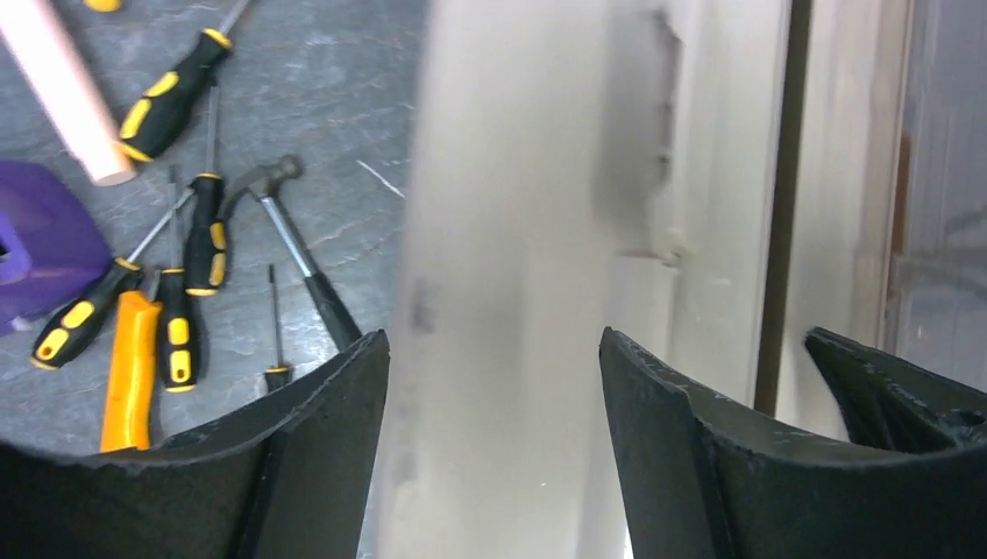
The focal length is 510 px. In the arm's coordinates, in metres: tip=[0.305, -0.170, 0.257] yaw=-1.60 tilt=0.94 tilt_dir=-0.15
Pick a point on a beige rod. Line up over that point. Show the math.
Beige rod: pixel (70, 93)
Spot straight below the gripper: (474, 334)
Gap right in the picture ≈ -0.246 m
Gap up in the picture ≈ 0.149 m
Picture right, in the arm's axes = (cos(yaw), sin(yaw)) = (cos(-1.60), sin(-1.60)) = (-0.029, -1.000)
Picture up, in the arm's axes = (-sin(yaw), cos(yaw)) = (1.000, -0.029)
Move = gap right × picture right + gap up × picture up = -0.246 × (-0.029, -1.000) + 0.149 × (1.000, -0.029) = (0.156, 0.242) m
Goal = tip + move = (0.305, -0.170) + (0.156, 0.242) = (0.461, 0.072) m
Length of the move = √(0.156² + 0.242²) = 0.288 m
Lined up before the move (within 0.02 m)? 0.288 ≥ 0.02, so no
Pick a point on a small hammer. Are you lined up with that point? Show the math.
Small hammer: pixel (274, 186)
Spot straight below the gripper: (474, 334)
Gap right in the picture ≈ -0.126 m
Gap up in the picture ≈ 0.098 m
Picture right, in the arm's axes = (cos(yaw), sin(yaw)) = (cos(-1.60), sin(-1.60)) = (-0.029, -1.000)
Picture up, in the arm's axes = (-sin(yaw), cos(yaw)) = (1.000, -0.029)
Move = gap right × picture right + gap up × picture up = -0.126 × (-0.029, -1.000) + 0.098 × (1.000, -0.029) = (0.102, 0.123) m
Goal = tip + move = (0.305, -0.170) + (0.102, 0.123) = (0.407, -0.047) m
Length of the move = √(0.102² + 0.123²) = 0.160 m
Lined up (within 0.02 m)? 0.160 ≥ 0.02, so no
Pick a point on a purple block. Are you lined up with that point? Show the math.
Purple block: pixel (41, 239)
Spot straight below the gripper: (474, 334)
Gap right in the picture ≈ -0.248 m
Gap up in the picture ≈ 0.052 m
Picture right, in the arm's axes = (cos(yaw), sin(yaw)) = (cos(-1.60), sin(-1.60)) = (-0.029, -1.000)
Picture up, in the arm's axes = (-sin(yaw), cos(yaw)) = (1.000, -0.029)
Move = gap right × picture right + gap up × picture up = -0.248 × (-0.029, -1.000) + 0.052 × (1.000, -0.029) = (0.059, 0.246) m
Goal = tip + move = (0.305, -0.170) + (0.059, 0.246) = (0.364, 0.076) m
Length of the move = √(0.059² + 0.246²) = 0.253 m
Lined up (within 0.02 m)? 0.253 ≥ 0.02, so no
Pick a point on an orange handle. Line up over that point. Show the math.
Orange handle: pixel (128, 373)
Spot straight below the gripper: (474, 334)
Gap right in the picture ≈ -0.215 m
Gap up in the picture ≈ -0.034 m
Picture right, in the arm's axes = (cos(yaw), sin(yaw)) = (cos(-1.60), sin(-1.60)) = (-0.029, -1.000)
Picture up, in the arm's axes = (-sin(yaw), cos(yaw)) = (1.000, -0.029)
Move = gap right × picture right + gap up × picture up = -0.215 × (-0.029, -1.000) + (-0.034) × (1.000, -0.029) = (-0.028, 0.216) m
Goal = tip + move = (0.305, -0.170) + (-0.028, 0.216) = (0.277, 0.046) m
Length of the move = √((-0.028)² + 0.216²) = 0.218 m
Lined up before the move (within 0.02 m)? 0.218 ≥ 0.02, so no
